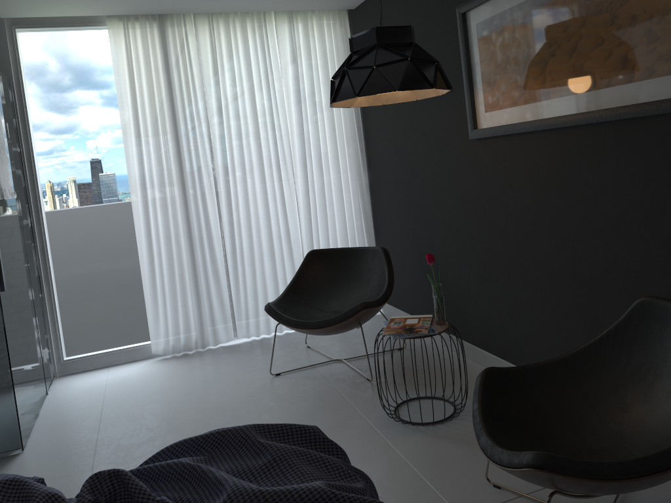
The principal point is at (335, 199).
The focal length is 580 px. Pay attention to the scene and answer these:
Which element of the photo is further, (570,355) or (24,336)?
(24,336)

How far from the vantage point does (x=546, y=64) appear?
2.58 meters

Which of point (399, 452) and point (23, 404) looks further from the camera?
point (23, 404)

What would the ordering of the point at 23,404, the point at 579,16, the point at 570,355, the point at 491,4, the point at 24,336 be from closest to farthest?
the point at 570,355 → the point at 579,16 → the point at 491,4 → the point at 23,404 → the point at 24,336

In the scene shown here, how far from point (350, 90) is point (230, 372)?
2.15 meters

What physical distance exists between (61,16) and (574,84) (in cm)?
344

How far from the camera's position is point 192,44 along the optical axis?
4.28m

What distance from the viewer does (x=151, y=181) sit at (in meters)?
4.20

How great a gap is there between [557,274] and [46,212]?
3.40m

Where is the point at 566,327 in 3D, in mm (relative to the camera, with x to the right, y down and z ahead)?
(1071, 594, 2685)

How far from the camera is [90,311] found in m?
4.22

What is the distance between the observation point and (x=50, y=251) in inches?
162

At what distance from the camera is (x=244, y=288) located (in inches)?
175

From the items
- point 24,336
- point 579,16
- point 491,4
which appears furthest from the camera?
point 24,336

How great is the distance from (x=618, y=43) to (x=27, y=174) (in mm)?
3701

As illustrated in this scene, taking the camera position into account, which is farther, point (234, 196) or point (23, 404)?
point (234, 196)

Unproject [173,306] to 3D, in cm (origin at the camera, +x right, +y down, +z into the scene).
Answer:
(-120, 79, 427)

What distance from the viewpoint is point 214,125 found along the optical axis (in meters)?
4.37

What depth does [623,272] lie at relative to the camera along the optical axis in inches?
91.3

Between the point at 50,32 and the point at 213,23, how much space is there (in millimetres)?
1133

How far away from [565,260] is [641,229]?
0.47 metres

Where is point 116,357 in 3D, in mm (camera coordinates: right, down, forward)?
(-1597, 1150, 4229)

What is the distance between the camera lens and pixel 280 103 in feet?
14.8
